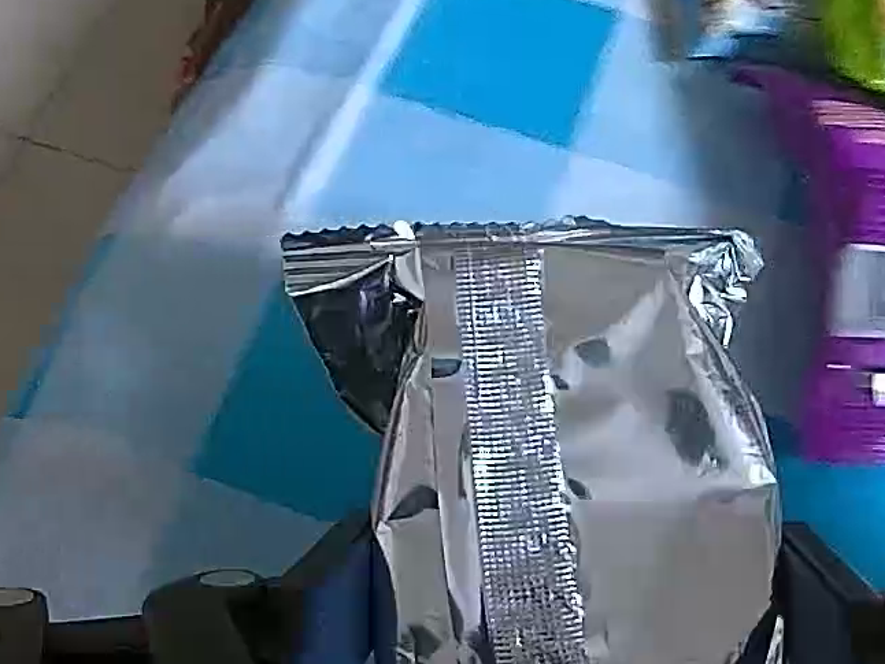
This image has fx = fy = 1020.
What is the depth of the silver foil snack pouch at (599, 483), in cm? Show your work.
Real span ≈ 5.0 cm
Opposite edges: (373, 502), (774, 470)
Apparent span = √((774 - 373)² + (502 - 470)²) = 402 px
Distance from the camera = focal length · real span / apparent span = 1020 · 5.0 / 402 = 12.7 cm
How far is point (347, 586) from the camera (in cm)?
11.1
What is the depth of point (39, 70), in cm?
58.2
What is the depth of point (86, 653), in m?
0.084
